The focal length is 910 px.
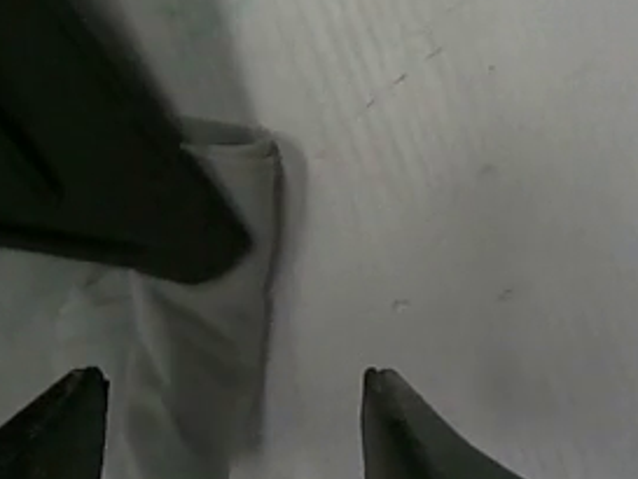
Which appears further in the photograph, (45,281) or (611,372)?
(45,281)

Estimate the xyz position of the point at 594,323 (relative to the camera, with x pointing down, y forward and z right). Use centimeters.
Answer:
(1.6, 17.5, 5.2)

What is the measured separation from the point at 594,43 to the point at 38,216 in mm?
106

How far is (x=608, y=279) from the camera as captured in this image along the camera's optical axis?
17.3cm

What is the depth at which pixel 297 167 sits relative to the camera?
188 millimetres

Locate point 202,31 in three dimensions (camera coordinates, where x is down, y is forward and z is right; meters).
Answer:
(-0.043, 0.189, -0.024)

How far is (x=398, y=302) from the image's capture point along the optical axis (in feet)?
0.610

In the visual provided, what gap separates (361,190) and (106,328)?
0.221 feet

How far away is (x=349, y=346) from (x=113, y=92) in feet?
0.235

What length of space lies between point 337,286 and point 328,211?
1.6cm

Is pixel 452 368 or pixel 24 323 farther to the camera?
pixel 24 323

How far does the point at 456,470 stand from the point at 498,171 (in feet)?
0.286

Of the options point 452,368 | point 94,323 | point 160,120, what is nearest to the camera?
point 160,120

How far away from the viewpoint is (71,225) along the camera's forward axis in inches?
6.48

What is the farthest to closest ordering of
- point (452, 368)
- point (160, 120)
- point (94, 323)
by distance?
1. point (94, 323)
2. point (452, 368)
3. point (160, 120)

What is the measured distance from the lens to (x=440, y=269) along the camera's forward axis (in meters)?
0.182

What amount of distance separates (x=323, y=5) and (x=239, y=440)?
0.311 feet

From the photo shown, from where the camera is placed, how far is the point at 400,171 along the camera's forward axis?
18.1 cm

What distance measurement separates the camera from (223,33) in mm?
188

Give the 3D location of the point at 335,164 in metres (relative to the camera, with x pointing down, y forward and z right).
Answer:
(-0.015, 0.185, 0.003)

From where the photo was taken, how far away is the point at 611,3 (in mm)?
165

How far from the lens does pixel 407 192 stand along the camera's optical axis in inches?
7.14
